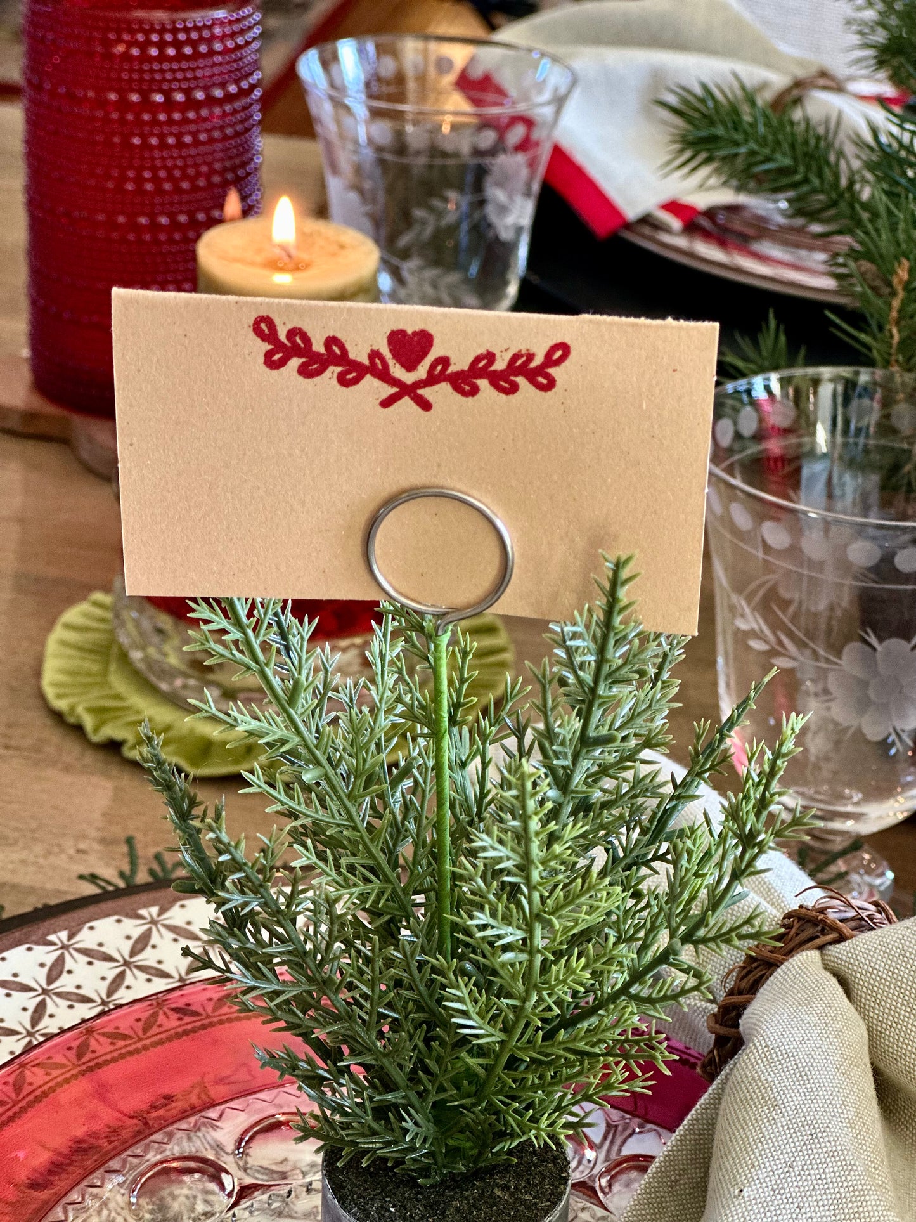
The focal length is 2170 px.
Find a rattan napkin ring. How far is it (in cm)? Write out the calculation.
Pixel: (773, 954)
Edges: (698, 1067), (881, 901)
Span in pixels = sqrt((881 - 698)^2 + (1067 - 901)^2) = 247 px
Physical span: about 4.3 cm
Depth = focal length * physical span / span in pixels = 2170 * 4.3 / 247 = 37.8 cm
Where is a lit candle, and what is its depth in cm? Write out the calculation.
Pixel: (287, 258)
Edges: (197, 253), (378, 264)
Span in pixels = sqrt((378 - 197)^2 + (264 - 253)^2) = 181 px
Physical span: about 4.5 cm
Depth = focal length * physical span / span in pixels = 2170 * 4.5 / 181 = 54.0 cm
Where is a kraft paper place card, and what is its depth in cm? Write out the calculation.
Pixel: (397, 422)
Edges: (118, 436), (705, 466)
Span in pixels = sqrt((705 - 118)^2 + (466 - 436)^2) = 588 px
Physical span: about 8.9 cm
Depth = focal length * physical span / span in pixels = 2170 * 8.9 / 588 = 32.8 cm
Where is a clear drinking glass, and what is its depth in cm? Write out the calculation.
Pixel: (436, 156)
Edges: (392, 34), (490, 308)
Span in pixels = sqrt((490 - 392)^2 + (308 - 34)^2) = 291 px
Physical span: about 8.9 cm
Depth = focal length * physical span / span in pixels = 2170 * 8.9 / 291 = 66.4 cm
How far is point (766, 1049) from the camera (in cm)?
35.4
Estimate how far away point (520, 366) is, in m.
0.324
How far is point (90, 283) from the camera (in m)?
0.620
